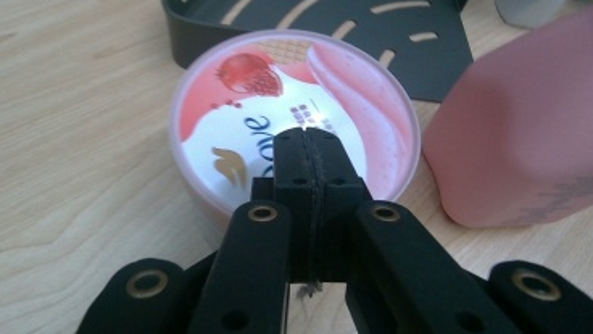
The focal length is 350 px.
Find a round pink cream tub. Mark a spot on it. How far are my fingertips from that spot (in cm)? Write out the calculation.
Where the fingertips would meet: at (300, 170), depth ≈ 11.4 cm
Round pink cream tub: at (281, 79), depth ≈ 14.9 cm
Ahead = object depth - fingertip depth = 14.9 - 11.4 = 3.5 cm
Right of the fingertips ≈ -0.5 cm
Down from the fingertips ≈ -3.6 cm
Straight-line distance = sqrt(ahead^2 + right^2 + down^2) = sqrt(3.5^2 + (-0.5)^2 + (-3.6)^2) = 5.0 cm
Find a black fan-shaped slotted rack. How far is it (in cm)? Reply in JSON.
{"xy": [382, 0], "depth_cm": 29.4}
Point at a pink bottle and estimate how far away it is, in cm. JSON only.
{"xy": [518, 137], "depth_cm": 14.2}
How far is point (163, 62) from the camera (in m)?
0.242
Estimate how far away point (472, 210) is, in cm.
17.6
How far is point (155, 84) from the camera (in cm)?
23.1
